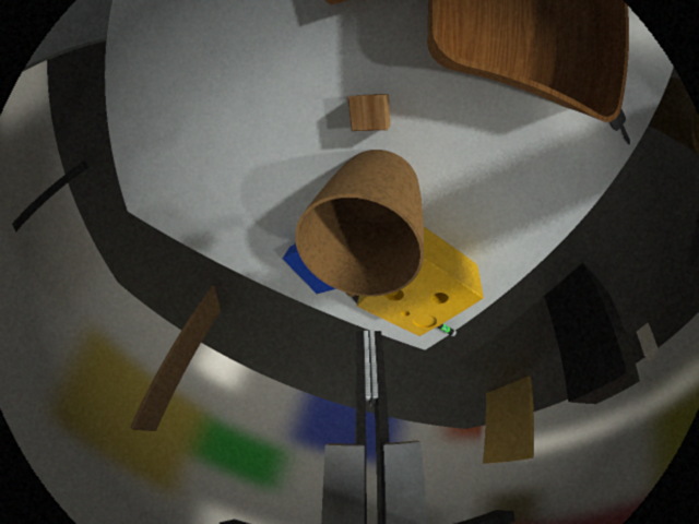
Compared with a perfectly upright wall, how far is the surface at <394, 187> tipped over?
1 degree
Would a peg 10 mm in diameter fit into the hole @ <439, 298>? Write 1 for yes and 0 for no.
1
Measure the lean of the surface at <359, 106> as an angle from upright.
90 degrees
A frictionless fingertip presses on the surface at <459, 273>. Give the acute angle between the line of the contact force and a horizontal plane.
0 degrees
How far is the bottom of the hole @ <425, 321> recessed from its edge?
3 mm
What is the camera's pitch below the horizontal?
44 degrees
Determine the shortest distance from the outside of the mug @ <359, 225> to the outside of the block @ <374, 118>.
21 mm
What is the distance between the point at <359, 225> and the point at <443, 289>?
106 mm
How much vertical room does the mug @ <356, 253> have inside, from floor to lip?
94 mm
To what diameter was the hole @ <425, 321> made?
29 mm
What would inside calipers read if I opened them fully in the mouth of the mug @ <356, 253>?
81 mm
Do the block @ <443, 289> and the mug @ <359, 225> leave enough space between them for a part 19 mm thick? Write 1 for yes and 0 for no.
0
